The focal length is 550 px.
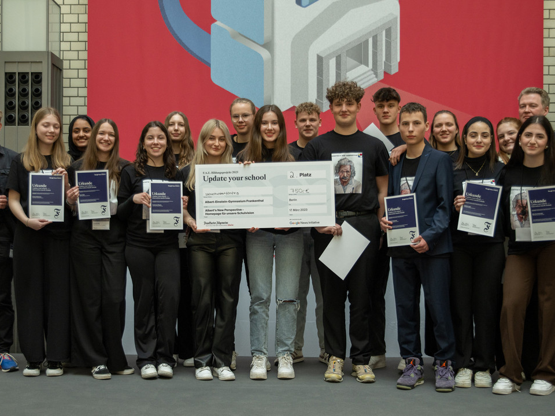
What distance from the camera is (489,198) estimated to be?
11.9ft

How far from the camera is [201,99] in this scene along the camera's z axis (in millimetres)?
5433

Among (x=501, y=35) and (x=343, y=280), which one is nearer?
(x=343, y=280)

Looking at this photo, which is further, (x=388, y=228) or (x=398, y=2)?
(x=398, y=2)

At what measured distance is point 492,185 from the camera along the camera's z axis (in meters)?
3.61

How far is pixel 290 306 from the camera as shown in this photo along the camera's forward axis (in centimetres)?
402

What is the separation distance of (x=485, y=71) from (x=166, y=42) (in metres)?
3.13

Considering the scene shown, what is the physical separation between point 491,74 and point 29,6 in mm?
4506

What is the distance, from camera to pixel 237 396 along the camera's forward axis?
3.47m

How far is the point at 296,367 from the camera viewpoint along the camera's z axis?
4.39 meters

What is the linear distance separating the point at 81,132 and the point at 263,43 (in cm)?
203

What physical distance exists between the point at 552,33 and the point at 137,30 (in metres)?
4.09

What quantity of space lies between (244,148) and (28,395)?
233 cm

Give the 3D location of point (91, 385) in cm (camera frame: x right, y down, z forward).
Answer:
(-127, 120, 374)

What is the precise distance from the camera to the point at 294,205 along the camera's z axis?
389 cm

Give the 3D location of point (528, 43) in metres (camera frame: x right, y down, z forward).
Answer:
(2.43, -1.59, 5.36)

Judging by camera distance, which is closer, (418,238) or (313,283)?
(418,238)

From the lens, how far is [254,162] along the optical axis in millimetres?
3962

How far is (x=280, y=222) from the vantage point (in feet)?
12.8

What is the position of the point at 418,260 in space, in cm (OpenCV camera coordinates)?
(96, 36, 377)

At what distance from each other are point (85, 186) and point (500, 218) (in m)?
2.87
